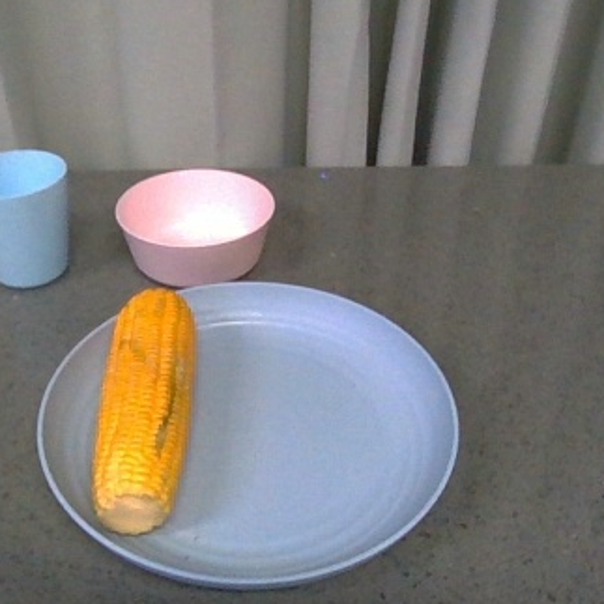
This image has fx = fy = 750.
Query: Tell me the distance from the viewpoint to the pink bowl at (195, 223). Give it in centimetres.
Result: 60.2 cm.
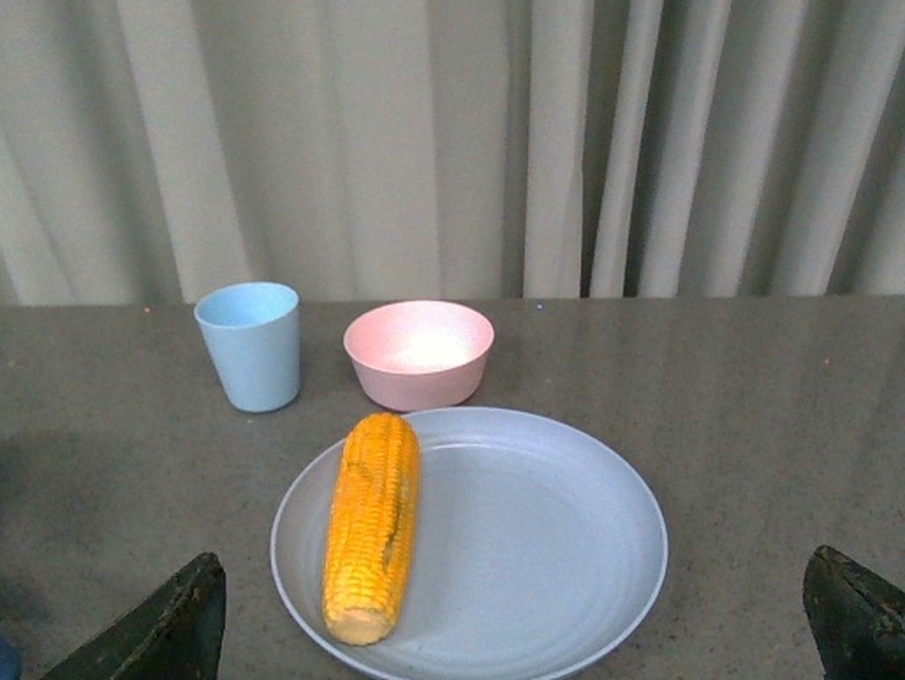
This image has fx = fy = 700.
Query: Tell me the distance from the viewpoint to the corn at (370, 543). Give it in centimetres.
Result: 36.5 cm.
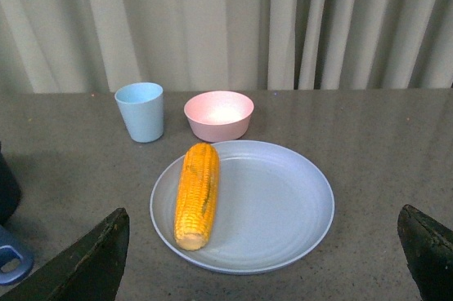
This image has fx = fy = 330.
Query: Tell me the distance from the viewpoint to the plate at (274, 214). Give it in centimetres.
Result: 40.3 cm.
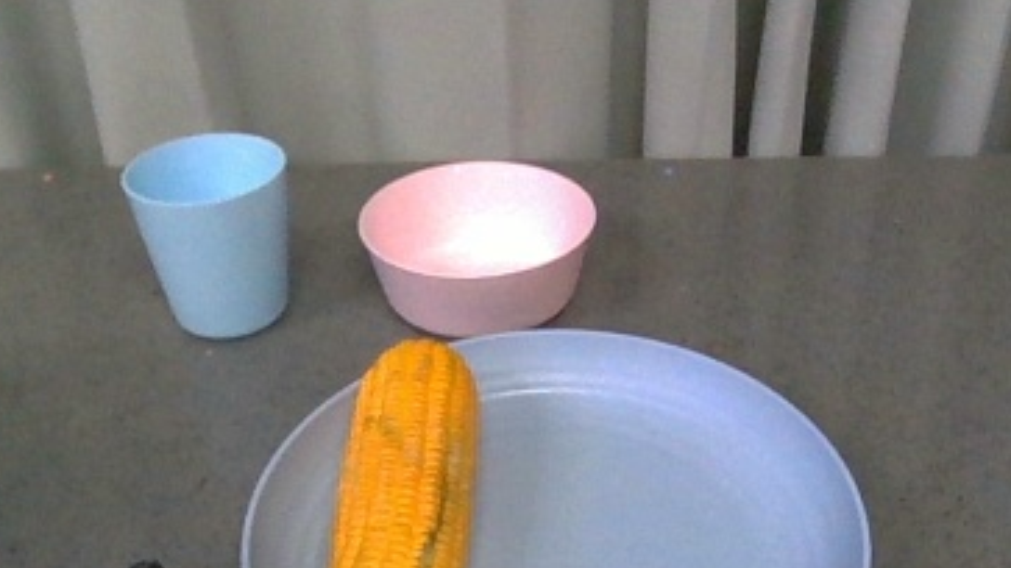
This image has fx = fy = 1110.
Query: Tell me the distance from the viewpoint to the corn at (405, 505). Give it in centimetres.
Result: 37.8 cm.
